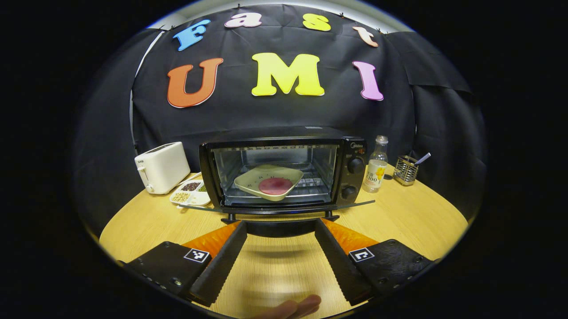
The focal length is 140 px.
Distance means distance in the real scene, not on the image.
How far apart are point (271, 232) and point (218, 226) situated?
0.210 meters

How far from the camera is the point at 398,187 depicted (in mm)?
383

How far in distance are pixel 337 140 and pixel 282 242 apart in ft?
0.829

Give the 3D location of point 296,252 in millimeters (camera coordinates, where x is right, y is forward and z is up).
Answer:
(27, 214, -191)

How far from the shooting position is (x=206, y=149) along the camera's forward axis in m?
0.250

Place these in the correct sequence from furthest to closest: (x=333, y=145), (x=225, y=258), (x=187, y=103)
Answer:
(x=187, y=103)
(x=333, y=145)
(x=225, y=258)

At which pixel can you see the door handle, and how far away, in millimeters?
[279,228], 143 millimeters

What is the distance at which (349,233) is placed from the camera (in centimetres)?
10.5

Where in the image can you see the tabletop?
(399, 217)

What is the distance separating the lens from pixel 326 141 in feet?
0.844

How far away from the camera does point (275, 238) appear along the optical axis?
25.0cm

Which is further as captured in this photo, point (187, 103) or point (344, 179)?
point (187, 103)

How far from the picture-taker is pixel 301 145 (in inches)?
10.08

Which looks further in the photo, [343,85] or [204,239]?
[343,85]

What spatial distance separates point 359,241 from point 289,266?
171 millimetres

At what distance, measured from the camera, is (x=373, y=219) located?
26.9cm

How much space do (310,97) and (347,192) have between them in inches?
20.12

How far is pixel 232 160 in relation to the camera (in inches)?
14.88

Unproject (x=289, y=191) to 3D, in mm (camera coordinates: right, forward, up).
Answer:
(16, 316, -75)
